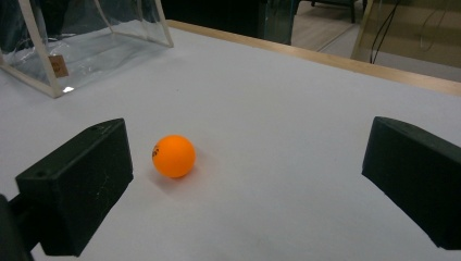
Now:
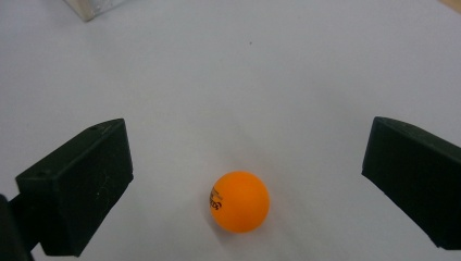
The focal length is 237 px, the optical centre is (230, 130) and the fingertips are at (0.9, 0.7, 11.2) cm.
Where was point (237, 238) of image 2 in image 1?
[179, 189]
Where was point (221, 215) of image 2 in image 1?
[159, 158]
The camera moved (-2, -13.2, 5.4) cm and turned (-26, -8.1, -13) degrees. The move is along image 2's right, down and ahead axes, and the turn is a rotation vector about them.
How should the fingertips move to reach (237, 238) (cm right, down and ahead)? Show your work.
Match in image 1: (179, 189)
Lens distortion: small
Without the rotation = (179, 189) rotated by (26, 8.1, 13) degrees = (214, 71)
Shift in y = 71 - 238 = -167 px
Pixels from centre = 71 - 130 = -59 px
Depth = (focal length * move down - pixels from centre * move ahead) / shift = (237 * (-13.2) - (-59) * 5.4) / (-167) = (-3128.4 - (-318.6)) / (-167) = -2809.8 / (-167) = 16.8 cm
Right of the camera = (x - centre x) * depth / focal length = (237 - 230) * 16.8 / 237 = 0.5 cm
Down from the camera = (y - centre y) * depth / focal length = (238 - 130) * 16.8 / 237 = 7.7 cm
Offset = (right, down, depth) - fingertips = (0.5, 7.7, 16.8) - (0.9, 0.7, 11.2) = (-0.4, 7.0, 5.6) cm
Would the fingertips close on that exact spot? no
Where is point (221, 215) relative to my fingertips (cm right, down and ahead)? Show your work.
Match in image 1: (159, 158)
Lens distortion: small
Without the rotation = (159, 158) rotated by (26, 8.1, 13) degrees = (199, 35)
Shift in y = 35 - 215 = -180 px
Pixels from centre = 35 - 130 = -95 px
Depth = (focal length * move down - pixels from centre * move ahead) / shift = (237 * (-13.2) - (-95) * 5.4) / (-180) = (-3128.4 - (-513)) / (-180) = -2615.4 / (-180) = 14.5 cm
Right of the camera = (x - centre x) * depth / focal length = (221 - 230) * 14.5 / 237 = -0.6 cm
Down from the camera = (y - centre y) * depth / focal length = (215 - 130) * 14.5 / 237 = 5.2 cm
Offset = (right, down, depth) - fingertips = (-0.6, 5.2, 14.5) - (0.9, 0.7, 11.2) = (-1.5, 4.5, 3.3) cm
Would the fingertips close on that exact spot? no
